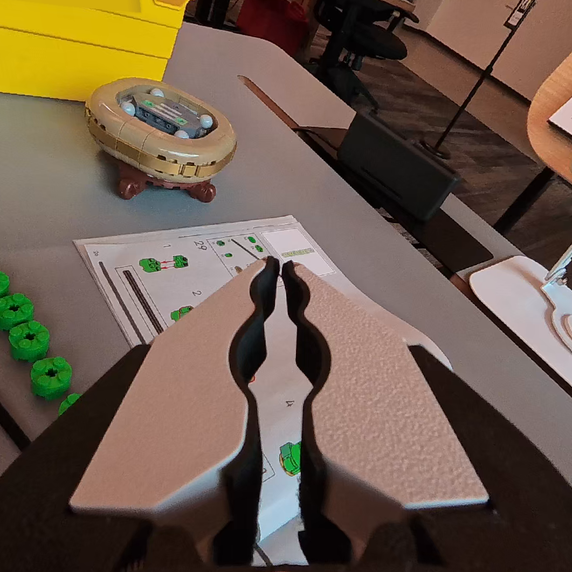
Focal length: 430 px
Prompt: Between pixel column 496, row 491 and the instructions located at column 162, row 268, what's closest to the camera?
a) the instructions located at column 162, row 268
b) pixel column 496, row 491
Response: b

Prompt: If you measured from the camera, how much farther would pixel column 100, row 359 be than pixel column 336, row 296?
a) 10.0 centimetres
b) 18.0 centimetres
c) 5.5 centimetres
Response: a

Prompt: how about pixel column 514, row 157, is it farther than 200 centimetres from the camera
a) No
b) Yes
Response: b

Prompt: How much distance separates the camera from pixel column 235, row 493?
a) 7.1 centimetres
b) 3.9 centimetres
Response: a

Prompt: Give the 3D distance separating the instructions located at column 162, row 268 and pixel column 224, row 328.
a) 39.9 centimetres
b) 18.4 centimetres
c) 8.5 centimetres
d) 3.9 centimetres
Response: b

Prompt: Tell me the distance from the camera to pixel column 263, row 252.
a) 89.4 centimetres
b) 45.5 centimetres
c) 63.8 centimetres
d) 32.5 centimetres
Response: d

